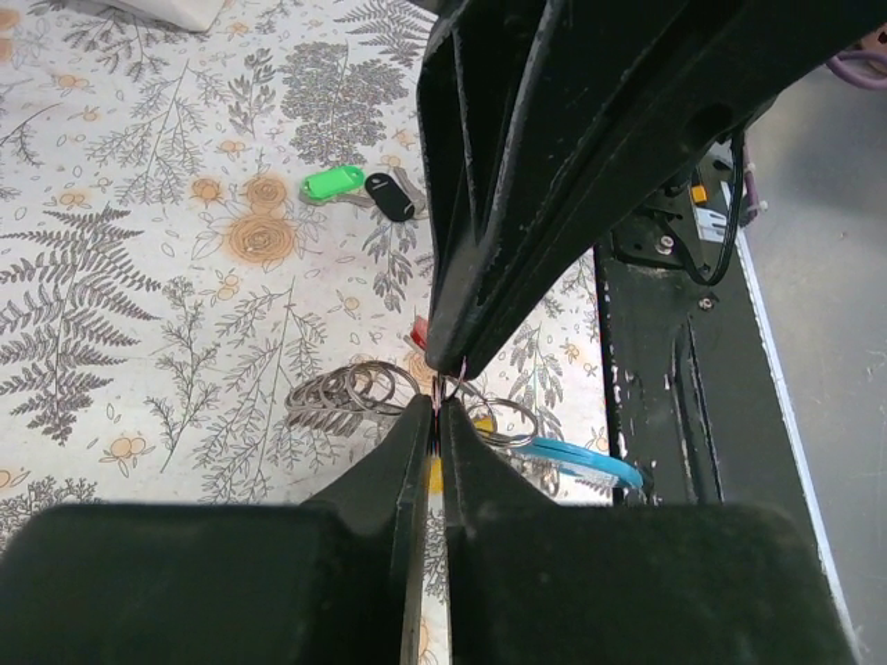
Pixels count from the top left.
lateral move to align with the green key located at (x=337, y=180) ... 7.4 centimetres left
